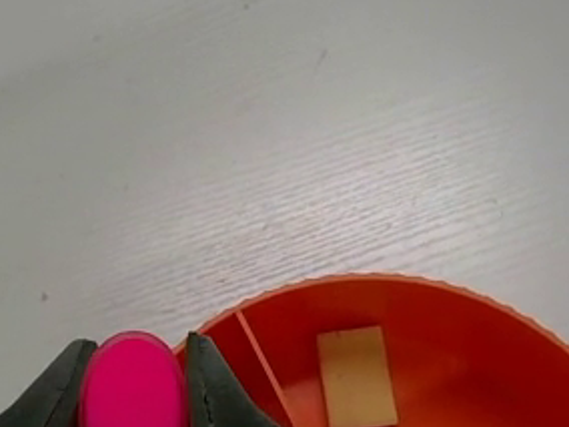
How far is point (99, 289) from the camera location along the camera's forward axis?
1.012 feet

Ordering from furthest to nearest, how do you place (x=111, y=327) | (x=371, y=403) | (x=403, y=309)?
(x=111, y=327) → (x=371, y=403) → (x=403, y=309)

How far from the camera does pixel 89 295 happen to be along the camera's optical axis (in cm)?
30.8

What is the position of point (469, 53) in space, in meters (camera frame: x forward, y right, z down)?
(0.337, 0.074, -0.064)

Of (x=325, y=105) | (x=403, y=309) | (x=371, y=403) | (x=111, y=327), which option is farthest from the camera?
(x=325, y=105)

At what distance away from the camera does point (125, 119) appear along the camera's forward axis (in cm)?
33.1

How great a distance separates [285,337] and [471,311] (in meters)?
0.06

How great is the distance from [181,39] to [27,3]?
0.244 feet

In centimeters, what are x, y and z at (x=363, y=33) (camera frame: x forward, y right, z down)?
(34.1, 3.2, -7.5)

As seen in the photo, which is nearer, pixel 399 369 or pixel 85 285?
pixel 399 369

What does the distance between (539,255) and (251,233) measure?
0.355 ft

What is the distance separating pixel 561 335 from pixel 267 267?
11.0cm

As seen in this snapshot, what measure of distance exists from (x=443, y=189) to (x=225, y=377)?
0.22m

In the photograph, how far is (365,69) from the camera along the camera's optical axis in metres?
0.34

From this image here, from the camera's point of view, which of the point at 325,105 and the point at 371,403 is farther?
the point at 325,105

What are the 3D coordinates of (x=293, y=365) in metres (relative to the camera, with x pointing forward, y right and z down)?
(0.265, 0.003, 0.051)

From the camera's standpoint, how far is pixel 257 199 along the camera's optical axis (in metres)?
0.32

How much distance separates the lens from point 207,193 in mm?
320

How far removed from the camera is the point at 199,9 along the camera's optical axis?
1.137ft

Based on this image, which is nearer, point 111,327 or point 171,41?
point 111,327

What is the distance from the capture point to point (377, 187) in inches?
12.59

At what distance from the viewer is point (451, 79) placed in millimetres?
334

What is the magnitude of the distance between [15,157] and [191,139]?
0.08m
